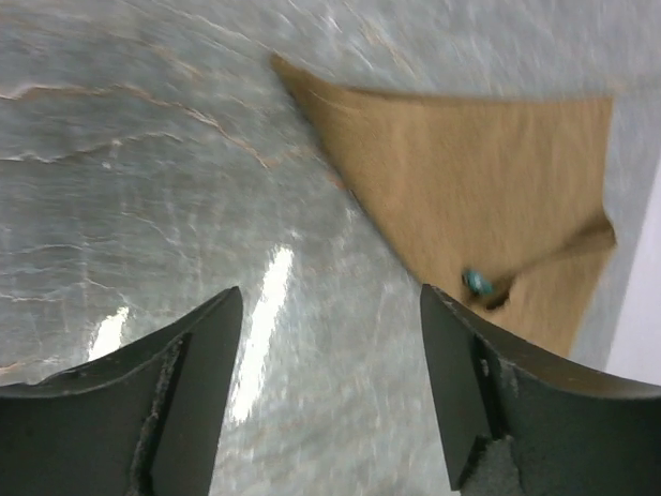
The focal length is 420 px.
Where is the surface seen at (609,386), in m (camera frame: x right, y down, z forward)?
(0.044, 0.022, 0.065)

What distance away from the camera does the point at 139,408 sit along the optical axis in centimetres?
7.4

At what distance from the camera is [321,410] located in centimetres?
25.6

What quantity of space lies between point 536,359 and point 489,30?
0.966ft

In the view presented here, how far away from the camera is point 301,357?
23.9 cm

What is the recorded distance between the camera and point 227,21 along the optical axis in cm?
18.1

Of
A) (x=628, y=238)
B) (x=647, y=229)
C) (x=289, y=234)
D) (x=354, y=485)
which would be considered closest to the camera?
(x=289, y=234)

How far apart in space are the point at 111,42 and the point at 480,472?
7.13 inches

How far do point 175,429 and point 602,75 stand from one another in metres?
0.54

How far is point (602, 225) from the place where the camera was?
19.13 inches

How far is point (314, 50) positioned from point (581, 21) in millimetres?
332

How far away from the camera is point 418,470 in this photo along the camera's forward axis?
33.8 centimetres

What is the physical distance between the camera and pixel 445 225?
0.30m

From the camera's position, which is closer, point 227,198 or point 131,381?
point 131,381

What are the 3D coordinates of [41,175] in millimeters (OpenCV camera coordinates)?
(-102, -26, 148)

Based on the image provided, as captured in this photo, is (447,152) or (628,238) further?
(628,238)

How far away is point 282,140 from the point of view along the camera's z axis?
0.683 feet

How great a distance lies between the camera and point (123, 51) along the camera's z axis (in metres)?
0.16

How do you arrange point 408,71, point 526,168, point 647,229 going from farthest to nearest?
point 647,229 → point 526,168 → point 408,71

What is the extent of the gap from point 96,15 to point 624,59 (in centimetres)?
56.2

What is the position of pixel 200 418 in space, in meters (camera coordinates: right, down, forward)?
(-0.033, 0.043, 0.105)

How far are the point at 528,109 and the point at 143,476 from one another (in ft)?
1.24

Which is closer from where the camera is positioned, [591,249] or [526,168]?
[526,168]
